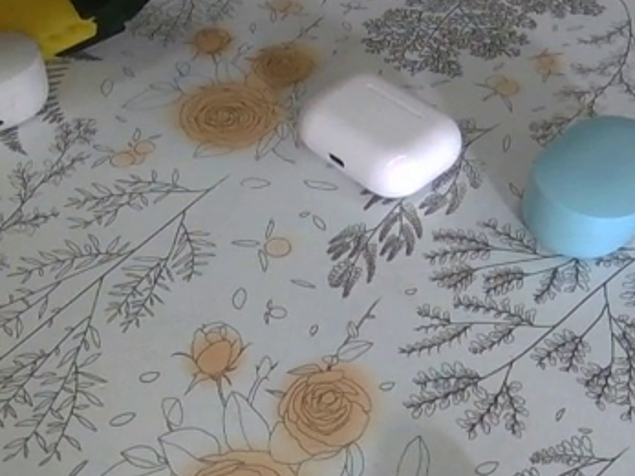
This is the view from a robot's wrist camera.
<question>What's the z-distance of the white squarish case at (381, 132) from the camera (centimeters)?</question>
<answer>26.1</answer>
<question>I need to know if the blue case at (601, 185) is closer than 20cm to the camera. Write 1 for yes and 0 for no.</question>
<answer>0</answer>
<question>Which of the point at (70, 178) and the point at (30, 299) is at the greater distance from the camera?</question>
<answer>point at (70, 178)</answer>
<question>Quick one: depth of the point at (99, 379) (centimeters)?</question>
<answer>21.3</answer>
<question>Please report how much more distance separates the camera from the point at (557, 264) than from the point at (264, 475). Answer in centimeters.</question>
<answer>5.4</answer>
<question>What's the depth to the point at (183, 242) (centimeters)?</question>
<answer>25.2</answer>
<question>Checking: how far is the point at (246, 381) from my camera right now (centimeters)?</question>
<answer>21.4</answer>
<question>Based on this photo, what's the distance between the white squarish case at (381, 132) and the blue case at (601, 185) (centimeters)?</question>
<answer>7.7</answer>
